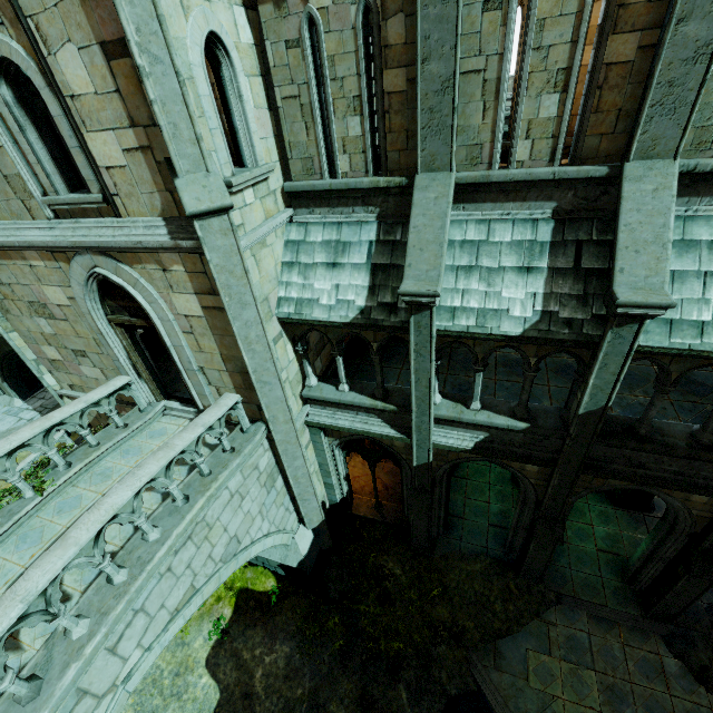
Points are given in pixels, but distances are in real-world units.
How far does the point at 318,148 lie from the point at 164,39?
2994 mm

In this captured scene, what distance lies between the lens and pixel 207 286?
249 inches

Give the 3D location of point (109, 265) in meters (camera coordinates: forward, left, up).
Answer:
(6.71, 4.64, 1.71)

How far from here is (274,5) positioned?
5.84 m

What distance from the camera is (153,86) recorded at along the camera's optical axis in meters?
4.62

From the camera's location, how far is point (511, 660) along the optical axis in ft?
30.9

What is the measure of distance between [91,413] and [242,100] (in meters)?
10.1

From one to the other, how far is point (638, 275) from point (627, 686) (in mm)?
10311

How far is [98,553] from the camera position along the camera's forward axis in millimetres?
5023

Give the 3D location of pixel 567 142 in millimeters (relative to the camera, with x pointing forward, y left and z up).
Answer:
(8031, -4756, 4831)

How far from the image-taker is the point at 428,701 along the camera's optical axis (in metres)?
9.16

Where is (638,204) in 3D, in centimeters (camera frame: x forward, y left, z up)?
(534, -423, 228)

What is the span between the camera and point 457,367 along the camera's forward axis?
35.6ft

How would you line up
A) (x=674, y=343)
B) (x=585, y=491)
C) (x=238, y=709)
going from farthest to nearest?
(x=238, y=709), (x=585, y=491), (x=674, y=343)

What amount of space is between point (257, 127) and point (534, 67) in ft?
15.3

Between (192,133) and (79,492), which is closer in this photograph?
(192,133)

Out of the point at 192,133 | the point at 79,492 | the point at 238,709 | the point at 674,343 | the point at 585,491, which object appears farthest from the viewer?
the point at 238,709

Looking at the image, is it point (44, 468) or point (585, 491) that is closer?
point (44, 468)

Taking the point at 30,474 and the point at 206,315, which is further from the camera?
the point at 30,474

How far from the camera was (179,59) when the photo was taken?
16.1 feet

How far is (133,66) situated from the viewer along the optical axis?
4680mm

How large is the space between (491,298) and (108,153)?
6.75 meters

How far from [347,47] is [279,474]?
905 centimetres
